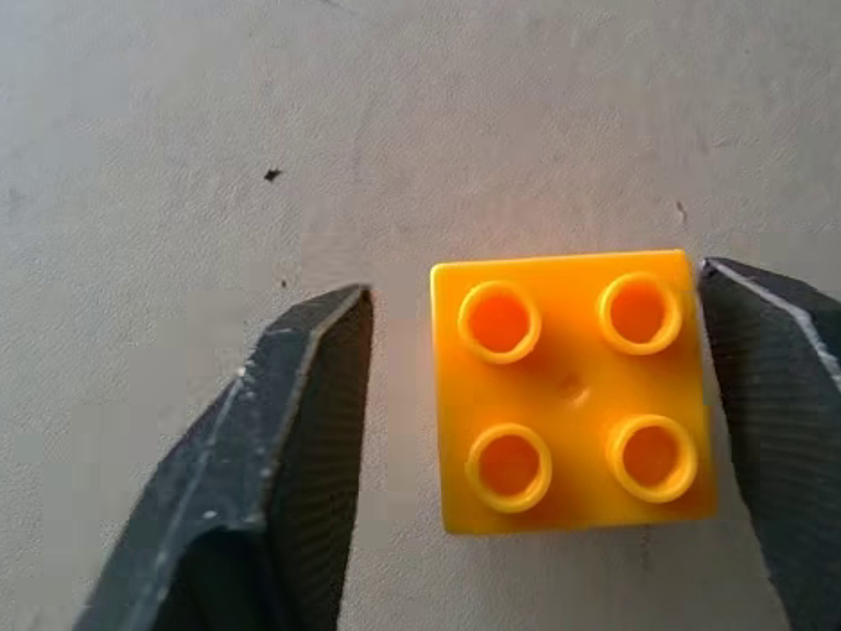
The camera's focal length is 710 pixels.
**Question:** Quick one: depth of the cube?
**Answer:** Approx. 3.6 in.

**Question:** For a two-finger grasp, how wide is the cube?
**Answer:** Approx. 1.4 in.

